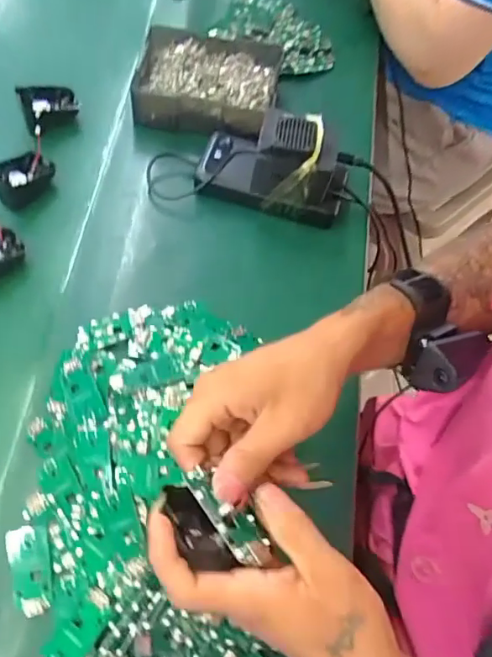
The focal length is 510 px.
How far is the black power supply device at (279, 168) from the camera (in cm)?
52.2
